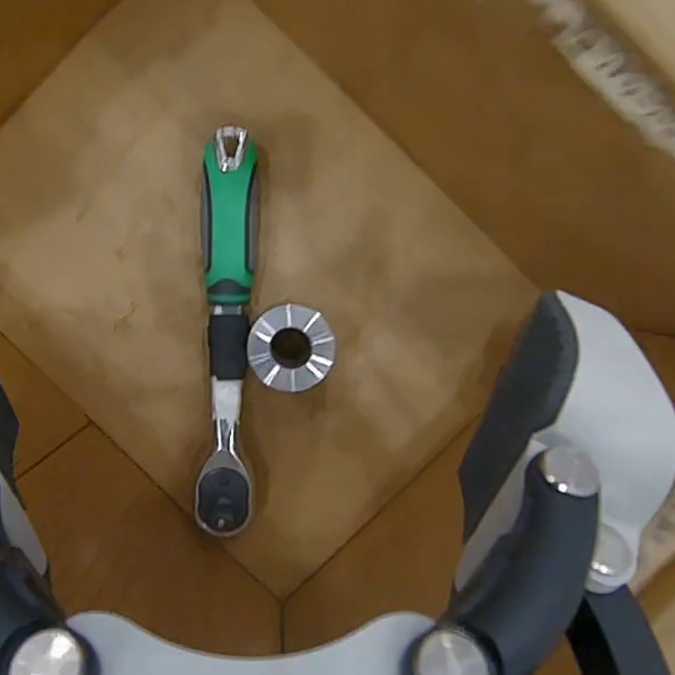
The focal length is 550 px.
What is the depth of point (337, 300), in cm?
29.2
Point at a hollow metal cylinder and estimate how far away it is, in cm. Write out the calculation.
Pixel: (289, 344)
Opposite edges: (247, 347), (335, 347)
Size in the image = 335 - 247 = 88 px
True size: about 4.0 cm
Depth = focal length * true size / size in the image = 550 * 4.0 / 88 = 25.0 cm
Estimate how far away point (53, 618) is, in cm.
6.7
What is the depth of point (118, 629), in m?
0.063
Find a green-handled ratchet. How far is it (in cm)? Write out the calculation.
Pixel: (229, 162)
Opposite edges: (223, 536), (231, 126)
Size in the image = sqrt((231 - 223)^2 + (536 - 126)^2) = 410 px
True size: about 20.1 cm
Depth = focal length * true size / size in the image = 550 * 20.1 / 410 = 27.0 cm
